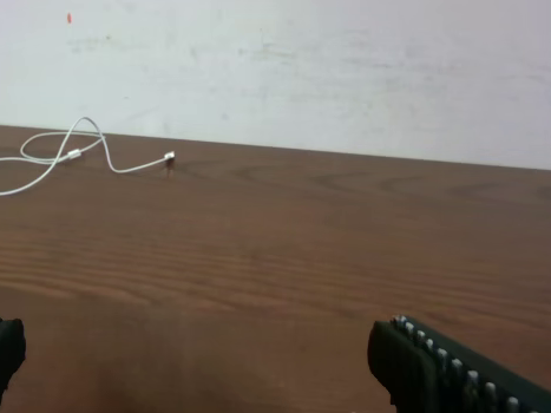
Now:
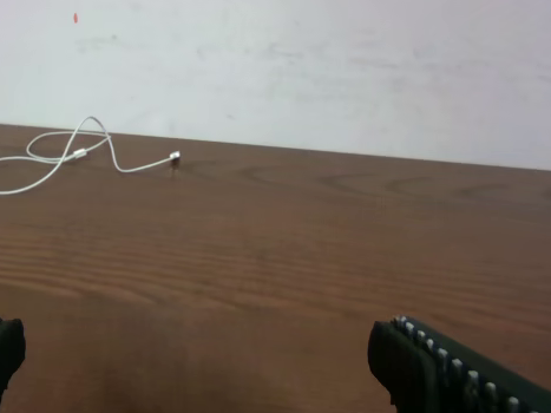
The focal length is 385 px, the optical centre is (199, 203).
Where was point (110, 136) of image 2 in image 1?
[104, 136]
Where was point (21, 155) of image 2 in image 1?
[15, 156]
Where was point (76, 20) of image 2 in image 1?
[69, 20]
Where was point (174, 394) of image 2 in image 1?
[168, 395]
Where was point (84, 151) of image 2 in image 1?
[78, 152]
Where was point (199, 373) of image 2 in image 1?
[194, 373]
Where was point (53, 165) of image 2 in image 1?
[47, 166]
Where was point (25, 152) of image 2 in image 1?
[19, 153]
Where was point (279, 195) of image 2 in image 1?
[273, 195]
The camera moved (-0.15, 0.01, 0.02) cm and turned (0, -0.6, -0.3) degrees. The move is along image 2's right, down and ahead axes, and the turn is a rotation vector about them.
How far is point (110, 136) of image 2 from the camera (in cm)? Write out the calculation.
Match in image 1: (104, 136)
Lens distortion: small
Without the rotation = (104, 136) rotated by (0, 0.6, 0.3) degrees = (109, 136)
Shift in x = 109 - 110 = -1 px, too small to triangulate
Depth ≈ 59.6 cm
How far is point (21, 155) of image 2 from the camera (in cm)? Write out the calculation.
Match in image 1: (15, 156)
Lens distortion: small
Without the rotation = (15, 156) rotated by (0, 0.6, 0.3) degrees = (20, 155)
Shift in x = 20 - 21 = -1 px, too small to triangulate
Depth ≈ 52.5 cm
